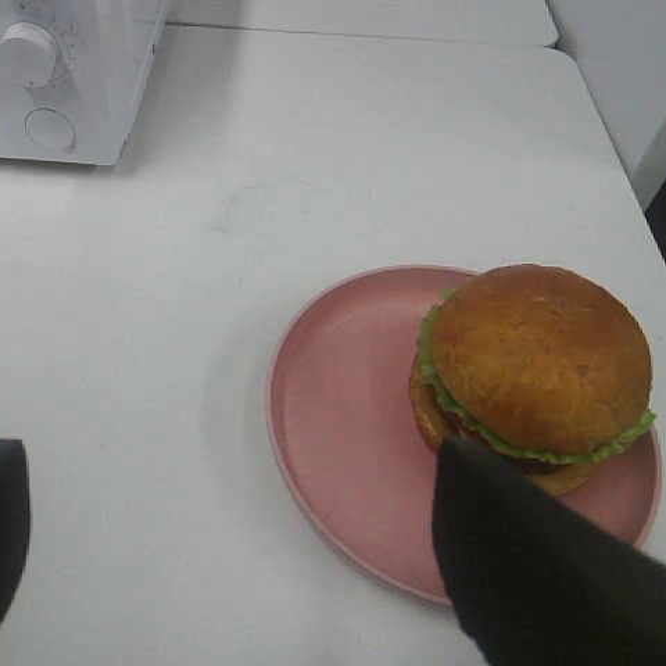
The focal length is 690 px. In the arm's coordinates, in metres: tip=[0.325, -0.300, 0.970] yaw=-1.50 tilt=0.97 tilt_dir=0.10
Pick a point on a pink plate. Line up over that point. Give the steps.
Pink plate: at (344, 418)
Going straight down, the gripper lands: below the image
Error right in the image ≈ 0.059 m
Error up in the image ≈ 0.128 m
Image right, in the arm's axes = (cos(yaw), sin(yaw)) = (cos(-1.50), sin(-1.50)) = (0.071, -0.997)
Image up, in the arm's axes = (-sin(yaw), cos(yaw)) = (0.997, 0.071)
Move = error right * image right + error up * image up = 0.059 * (0.071, -0.997) + 0.128 * (0.997, 0.071) = (0.132, -0.050) m
New position = tip + move = (0.325, -0.300) + (0.132, -0.050) = (0.457, -0.350) m
Length of the move = sqrt(0.132^2 + (-0.050)^2) = 0.141 m
Lined up to begin with (within 0.02 m)? 0.141 >= 0.02, so no
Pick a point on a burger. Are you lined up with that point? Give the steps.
Burger: at (532, 366)
Going straight down, the gripper lands: below the image
Error right in the image ≈ 0.129 m
Error up in the image ≈ 0.109 m
Image right, in the arm's axes = (cos(yaw), sin(yaw)) = (cos(-1.50), sin(-1.50)) = (0.071, -0.997)
Image up, in the arm's axes = (-sin(yaw), cos(yaw)) = (0.997, 0.071)
Move = error right * image right + error up * image up = 0.129 * (0.071, -0.997) + 0.109 * (0.997, 0.071) = (0.118, -0.121) m
New position = tip + move = (0.325, -0.300) + (0.118, -0.121) = (0.443, -0.421) m
Length of the move = sqrt(0.118^2 + (-0.121)^2) = 0.169 m
Lined up (within 0.02 m)? 0.169 >= 0.02, so no
